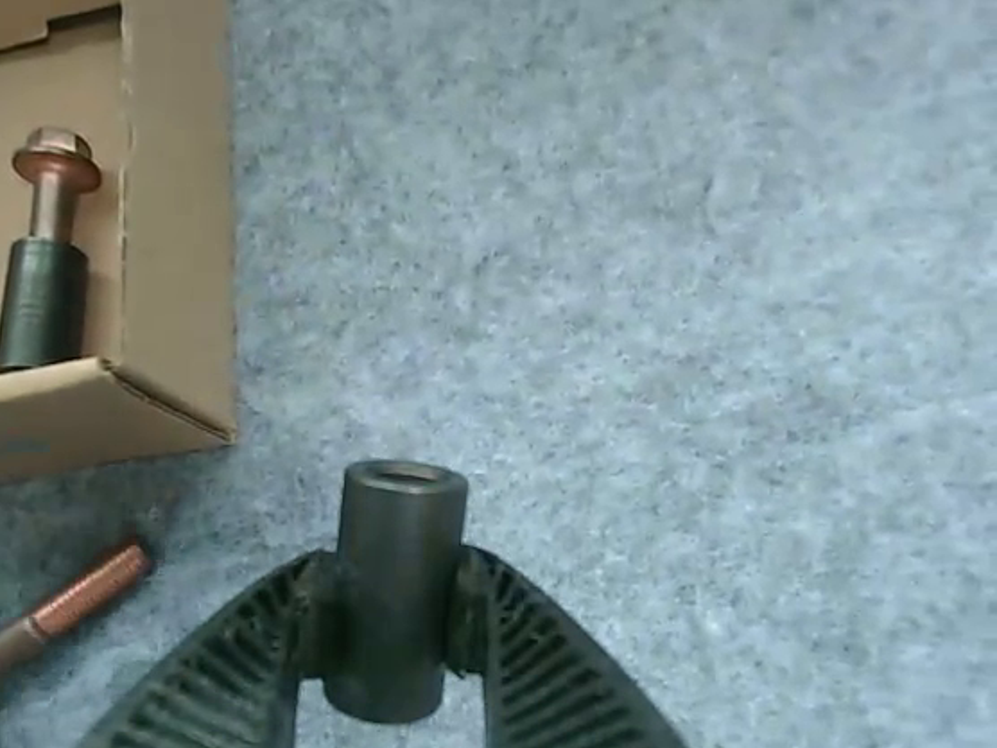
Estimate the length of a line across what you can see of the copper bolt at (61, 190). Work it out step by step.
Actual size ≈ 2.6 cm
Edges: (46, 128), (71, 229)
Size in pixels = √((71 − 46)² + (229 − 128)²) = 104 px
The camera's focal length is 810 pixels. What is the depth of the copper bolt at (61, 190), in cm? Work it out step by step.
Distance from the camera = focal length × actual size ÷ size in pixels = 810 × 2.6 ÷ 104 = 20.2 cm
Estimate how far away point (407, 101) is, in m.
0.210
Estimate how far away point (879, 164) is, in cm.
18.0
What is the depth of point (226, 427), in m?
0.189
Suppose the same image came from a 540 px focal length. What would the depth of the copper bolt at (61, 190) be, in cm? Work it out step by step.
Distance from the camera = focal length × actual size ÷ size in pixels = 540 × 2.6 ÷ 104 = 13.5 cm
